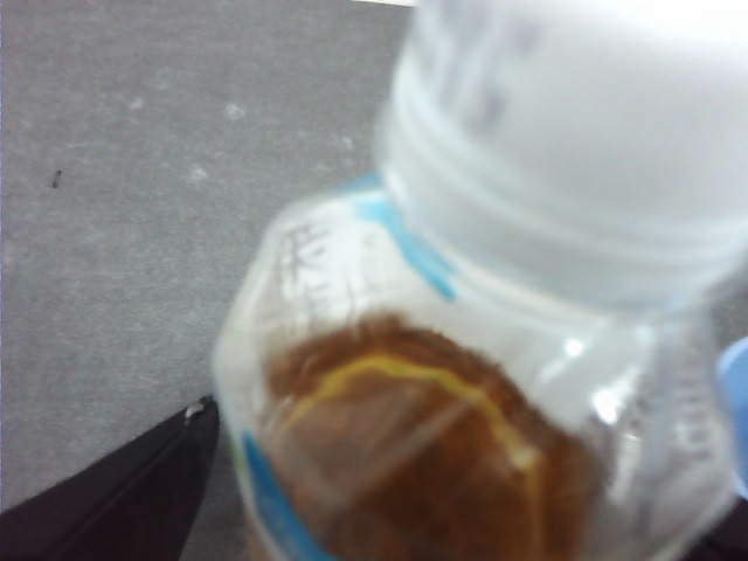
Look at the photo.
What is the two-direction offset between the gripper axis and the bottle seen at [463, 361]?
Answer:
3.9 cm to the right and 5.8 cm down
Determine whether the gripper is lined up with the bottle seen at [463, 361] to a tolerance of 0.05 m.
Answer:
no
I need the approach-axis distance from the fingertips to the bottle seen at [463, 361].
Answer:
12.6 cm
